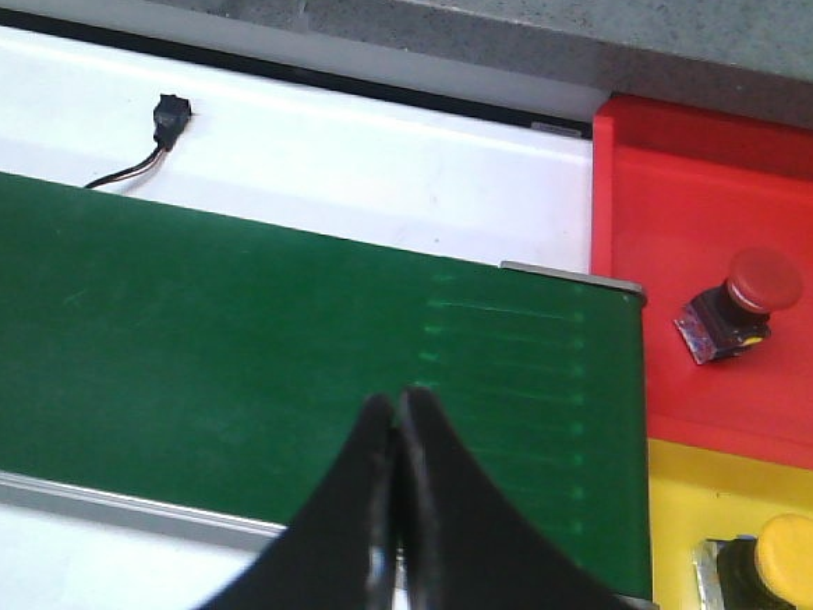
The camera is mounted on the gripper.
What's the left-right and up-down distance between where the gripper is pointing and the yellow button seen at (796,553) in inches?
right: 6.6 in, then down: 5.8 in
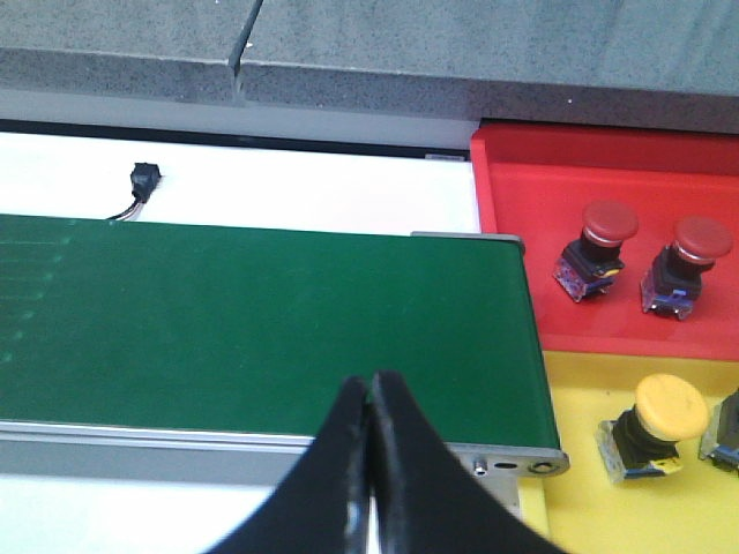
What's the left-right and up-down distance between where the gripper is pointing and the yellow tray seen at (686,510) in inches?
right: 7.4 in, then down: 7.5 in
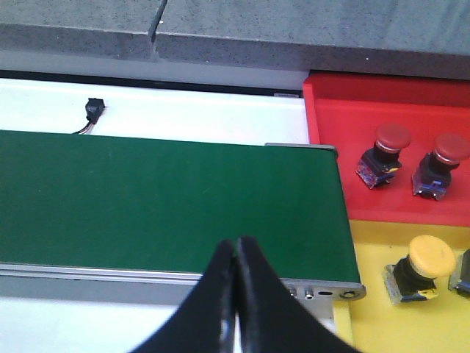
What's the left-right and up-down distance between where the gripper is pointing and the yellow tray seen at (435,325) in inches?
right: 7.3 in, then down: 7.3 in
